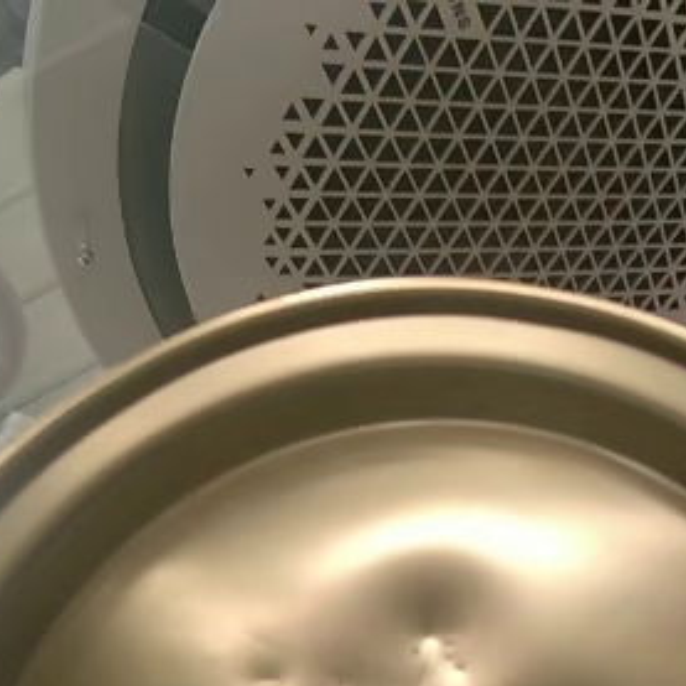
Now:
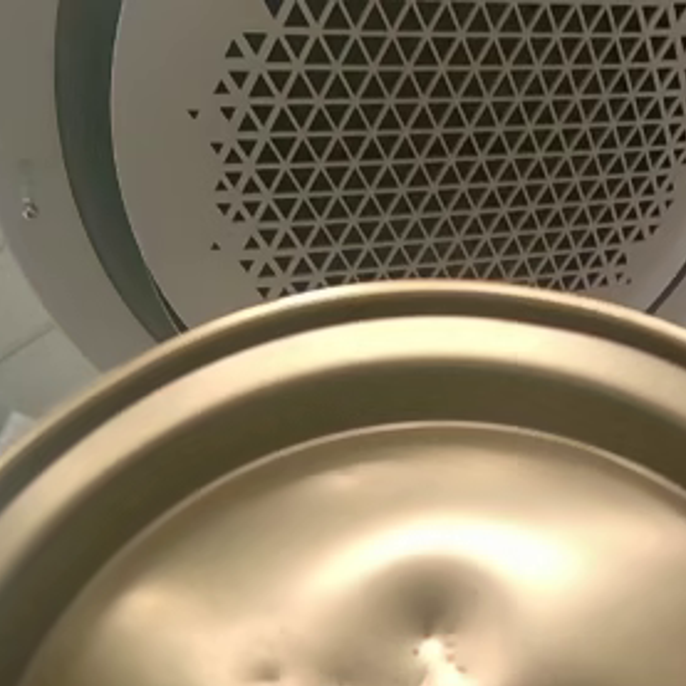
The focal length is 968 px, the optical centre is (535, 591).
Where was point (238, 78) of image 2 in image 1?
[294, 139]
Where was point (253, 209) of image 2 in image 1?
[300, 263]
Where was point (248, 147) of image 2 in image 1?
[299, 204]
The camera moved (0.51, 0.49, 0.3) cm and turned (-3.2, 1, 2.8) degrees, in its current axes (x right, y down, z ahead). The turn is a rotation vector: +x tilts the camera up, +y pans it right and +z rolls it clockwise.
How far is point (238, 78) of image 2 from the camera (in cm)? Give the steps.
Match in image 1: (294, 139)
Lens distortion: too large to triangulate
Depth by eye ≈ 88.1 cm
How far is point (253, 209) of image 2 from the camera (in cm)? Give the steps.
Match in image 1: (300, 263)
Lens distortion: small
Without the rotation = (300, 263) rotated by (3.2, -1, -2.8) degrees = (259, 213)
Parallax in x = 259 − 253 = 6 px, too small to triangulate
Depth by eye ≈ 96.9 cm
